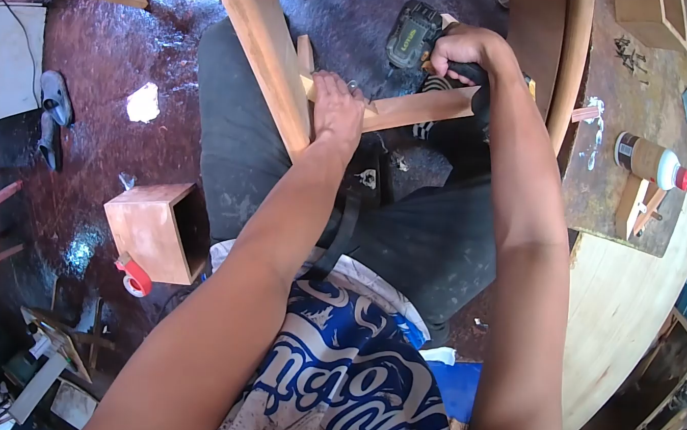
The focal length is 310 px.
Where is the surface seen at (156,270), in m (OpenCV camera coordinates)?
(-0.660, 0.206, 0.964)

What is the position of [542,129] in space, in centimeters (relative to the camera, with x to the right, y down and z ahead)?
(21.7, -8.8, 27.8)

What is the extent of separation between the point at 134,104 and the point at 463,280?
116.6cm

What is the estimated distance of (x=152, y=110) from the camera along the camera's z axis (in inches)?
35.92

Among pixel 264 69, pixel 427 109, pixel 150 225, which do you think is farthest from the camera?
pixel 150 225

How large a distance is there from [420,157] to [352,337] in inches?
30.11

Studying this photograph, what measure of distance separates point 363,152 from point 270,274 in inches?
29.54

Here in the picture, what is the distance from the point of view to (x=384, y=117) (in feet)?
1.819

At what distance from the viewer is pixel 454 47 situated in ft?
1.106

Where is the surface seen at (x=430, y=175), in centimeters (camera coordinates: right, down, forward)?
(28.7, -12.5, 99.9)

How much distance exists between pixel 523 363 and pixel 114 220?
116.4cm

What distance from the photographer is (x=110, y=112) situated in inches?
35.94

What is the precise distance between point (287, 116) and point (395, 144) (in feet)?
2.074

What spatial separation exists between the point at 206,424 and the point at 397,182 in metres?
0.930

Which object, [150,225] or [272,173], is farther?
[150,225]

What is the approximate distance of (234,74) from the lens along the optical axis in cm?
39.2

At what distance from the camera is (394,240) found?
453 millimetres

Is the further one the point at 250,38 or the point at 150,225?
the point at 150,225

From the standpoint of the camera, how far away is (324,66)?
0.864 m

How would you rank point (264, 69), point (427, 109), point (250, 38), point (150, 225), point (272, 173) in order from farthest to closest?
point (150, 225)
point (427, 109)
point (272, 173)
point (264, 69)
point (250, 38)

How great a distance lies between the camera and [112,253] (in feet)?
3.956

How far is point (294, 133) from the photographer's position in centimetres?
38.9
